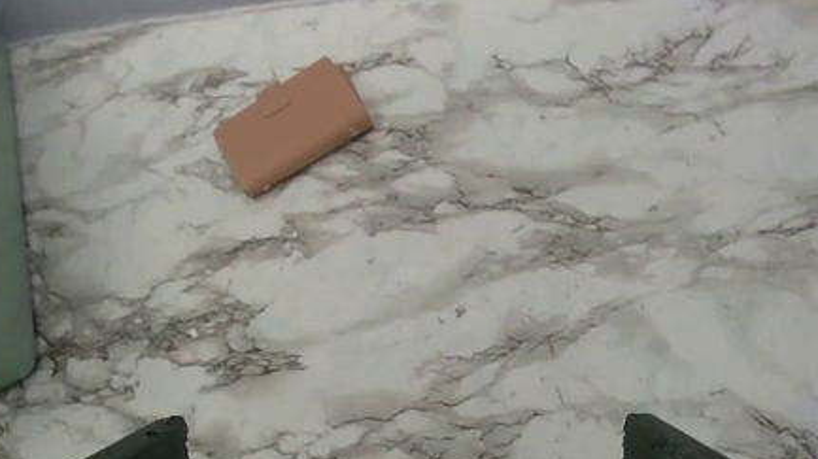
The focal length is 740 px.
I'm about to grab the card holder. How wide is it? -> around 10.6 cm
what is distance of the card holder to the camera -> around 53.1 cm
